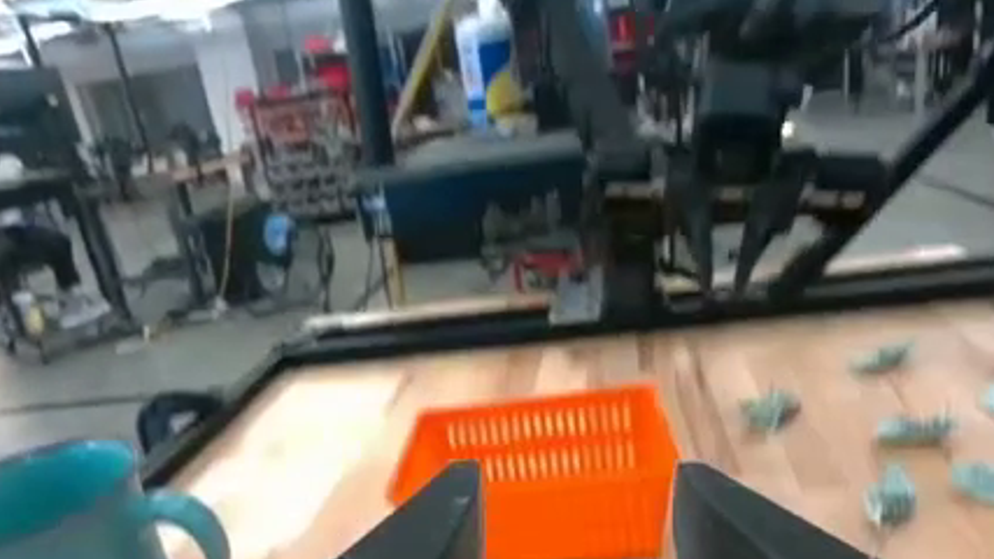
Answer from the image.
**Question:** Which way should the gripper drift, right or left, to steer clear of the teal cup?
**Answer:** right

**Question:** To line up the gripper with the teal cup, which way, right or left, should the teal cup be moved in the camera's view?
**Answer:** right

